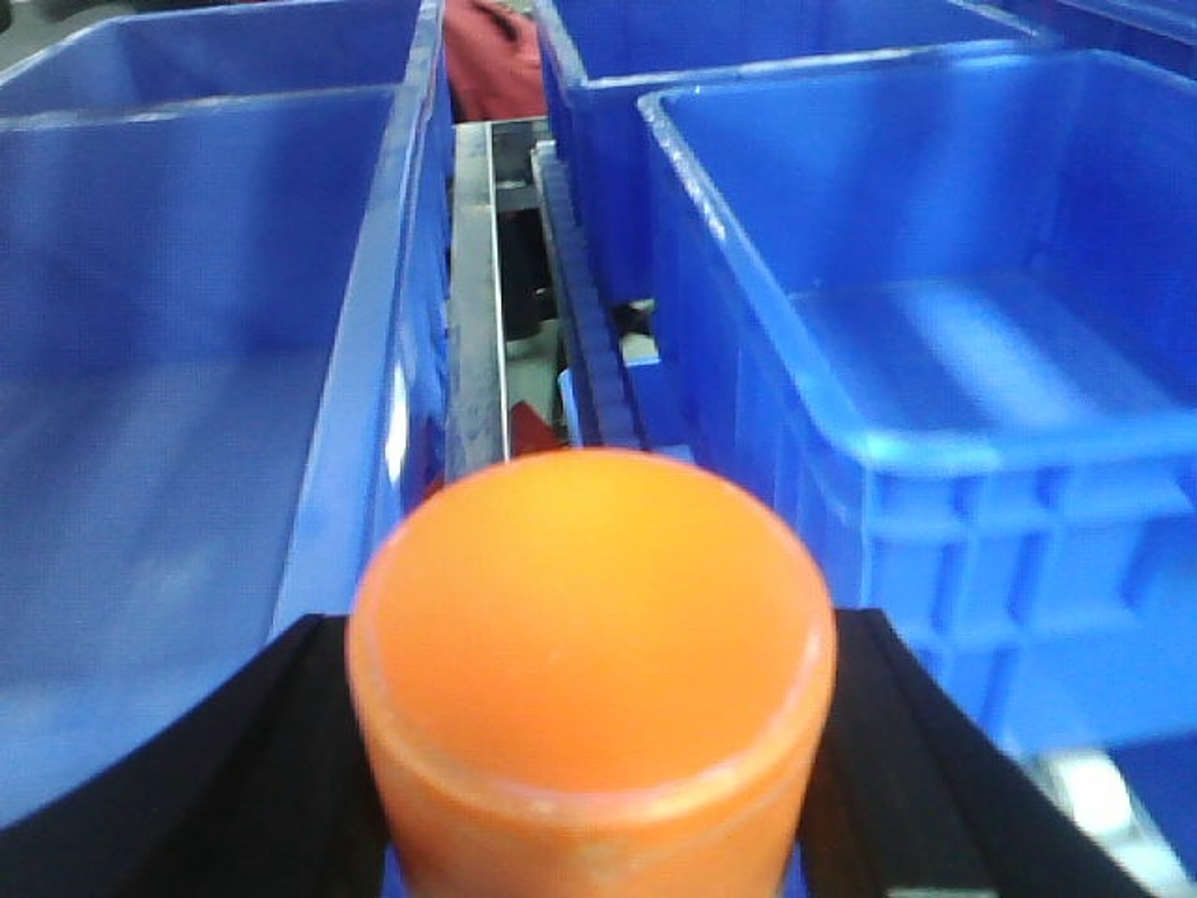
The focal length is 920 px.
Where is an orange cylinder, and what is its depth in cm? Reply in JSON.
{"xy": [591, 637], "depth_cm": 8.2}
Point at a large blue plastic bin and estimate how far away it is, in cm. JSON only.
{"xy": [313, 45], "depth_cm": 88.0}
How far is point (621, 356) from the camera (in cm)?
61.8
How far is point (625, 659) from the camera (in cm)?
8.1
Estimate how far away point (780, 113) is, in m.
0.602
